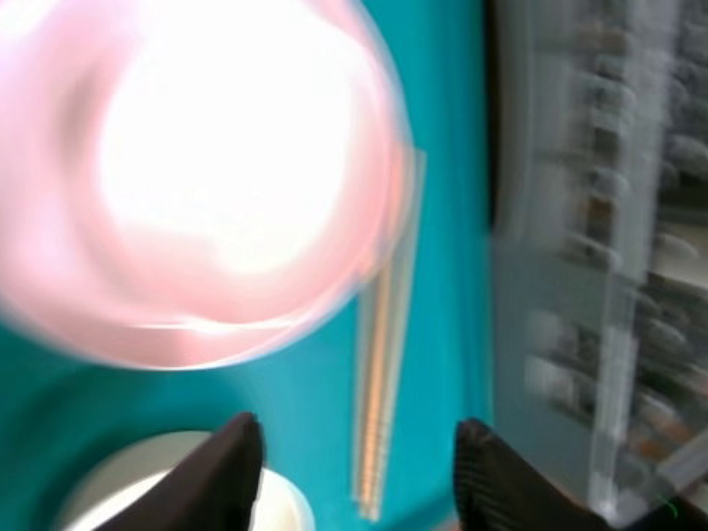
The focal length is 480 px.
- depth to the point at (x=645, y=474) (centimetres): 31.4
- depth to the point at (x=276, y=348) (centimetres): 25.7
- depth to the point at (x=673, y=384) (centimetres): 38.7
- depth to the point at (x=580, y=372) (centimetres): 26.8
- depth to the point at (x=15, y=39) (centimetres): 17.1
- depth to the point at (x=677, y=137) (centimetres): 35.0
